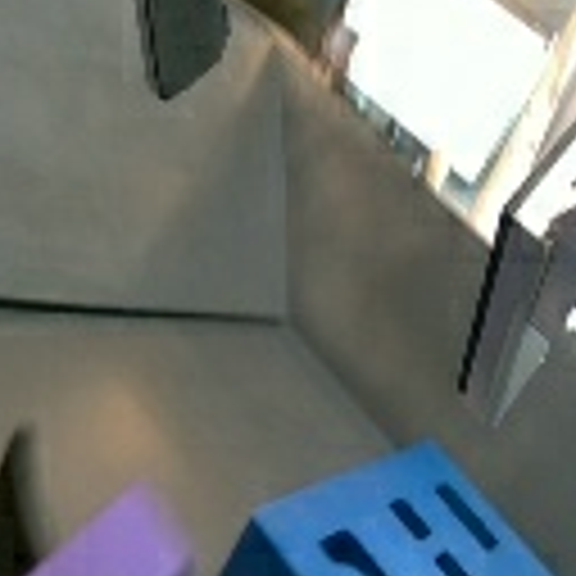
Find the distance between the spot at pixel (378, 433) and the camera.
approximately 592mm

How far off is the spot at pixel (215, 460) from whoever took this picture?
approximately 413mm

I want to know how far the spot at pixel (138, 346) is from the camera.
approximately 453mm

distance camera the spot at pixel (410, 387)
approximately 594mm

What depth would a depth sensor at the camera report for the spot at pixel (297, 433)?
approximately 502mm

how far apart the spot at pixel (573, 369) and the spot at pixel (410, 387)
approximately 129mm

